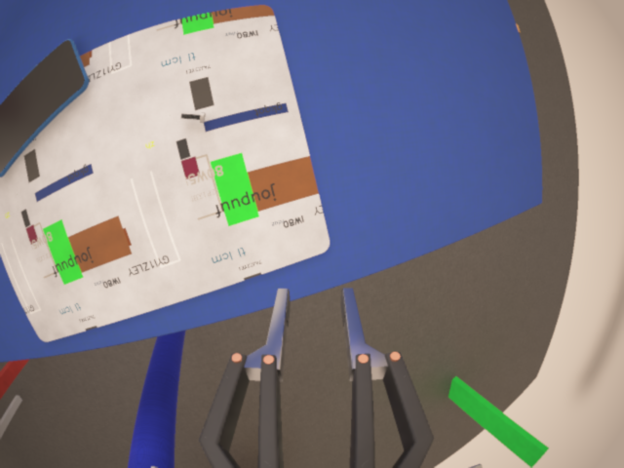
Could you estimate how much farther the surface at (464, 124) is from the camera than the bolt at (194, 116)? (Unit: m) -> 0.111 m
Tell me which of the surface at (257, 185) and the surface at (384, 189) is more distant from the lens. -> The surface at (384, 189)
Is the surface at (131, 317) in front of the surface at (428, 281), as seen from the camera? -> Yes
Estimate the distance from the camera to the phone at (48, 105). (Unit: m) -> 0.141 m
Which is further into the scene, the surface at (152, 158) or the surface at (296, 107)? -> The surface at (296, 107)
